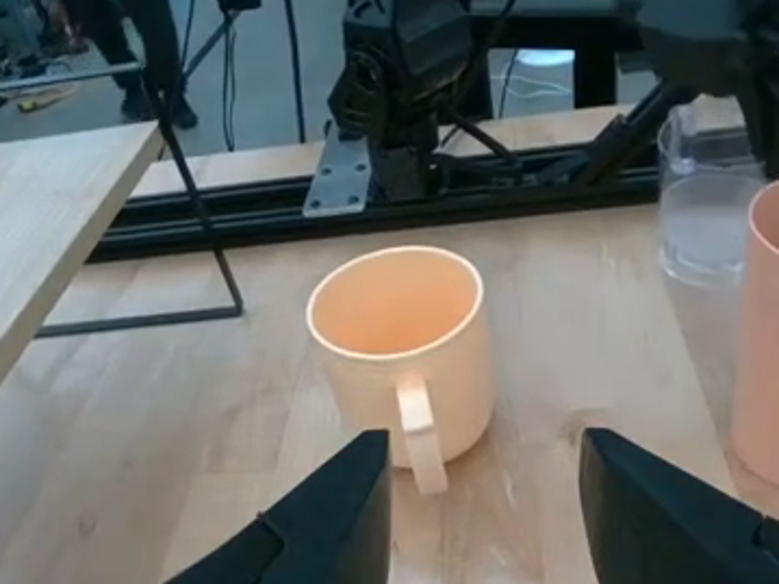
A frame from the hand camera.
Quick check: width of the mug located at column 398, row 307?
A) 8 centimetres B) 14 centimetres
A
